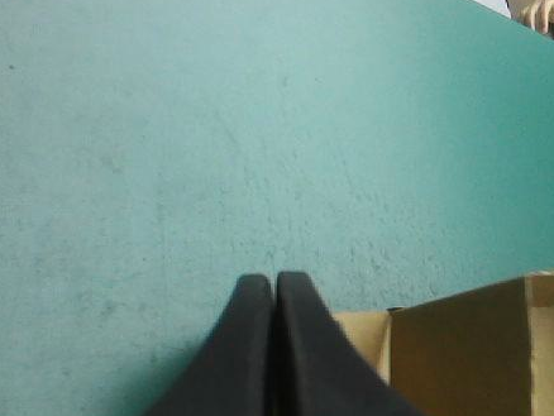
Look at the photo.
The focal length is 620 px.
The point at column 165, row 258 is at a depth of 35.6 centimetres.
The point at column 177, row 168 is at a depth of 38.1 centimetres.
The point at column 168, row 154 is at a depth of 38.0 centimetres.
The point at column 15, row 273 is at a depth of 30.7 centimetres.
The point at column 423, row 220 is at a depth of 50.0 centimetres.
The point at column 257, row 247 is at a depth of 39.6 centimetres.
